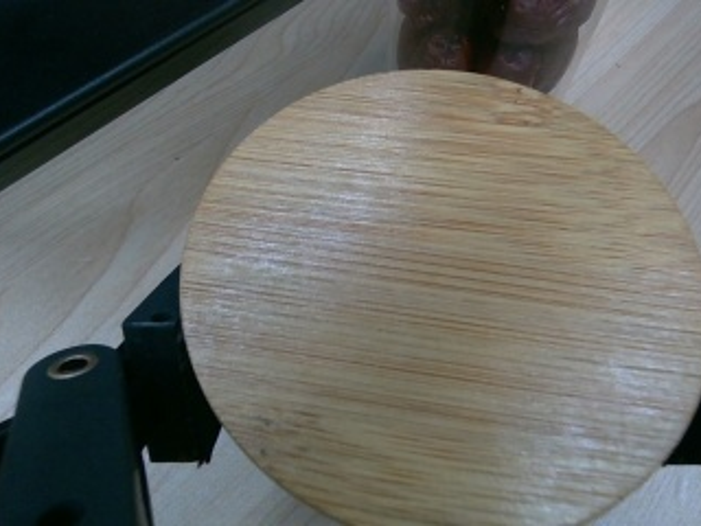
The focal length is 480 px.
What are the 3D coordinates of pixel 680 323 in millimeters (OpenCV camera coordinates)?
(42, 8, 59)

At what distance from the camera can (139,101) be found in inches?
8.09

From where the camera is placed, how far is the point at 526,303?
6.0 centimetres

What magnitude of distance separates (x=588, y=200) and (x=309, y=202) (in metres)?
0.040

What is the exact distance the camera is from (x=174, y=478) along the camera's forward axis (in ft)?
0.456

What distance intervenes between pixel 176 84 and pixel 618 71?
196 mm

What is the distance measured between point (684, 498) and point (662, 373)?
0.110 meters

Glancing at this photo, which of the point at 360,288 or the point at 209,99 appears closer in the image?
the point at 360,288

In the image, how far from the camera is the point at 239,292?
2.49 inches

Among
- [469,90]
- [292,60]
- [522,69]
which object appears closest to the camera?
[469,90]

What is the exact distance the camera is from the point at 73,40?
0.212 meters

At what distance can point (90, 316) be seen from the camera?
15.7 centimetres

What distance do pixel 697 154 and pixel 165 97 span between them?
0.221 meters

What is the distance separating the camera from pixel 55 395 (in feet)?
0.219

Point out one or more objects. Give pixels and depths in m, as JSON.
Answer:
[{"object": "round wooden lid", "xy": [445, 296], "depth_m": 0.061}]

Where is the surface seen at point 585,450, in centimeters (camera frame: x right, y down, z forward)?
(2.7, 2.1, 5.3)

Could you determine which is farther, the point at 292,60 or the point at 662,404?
the point at 292,60

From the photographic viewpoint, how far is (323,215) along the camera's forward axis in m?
0.067
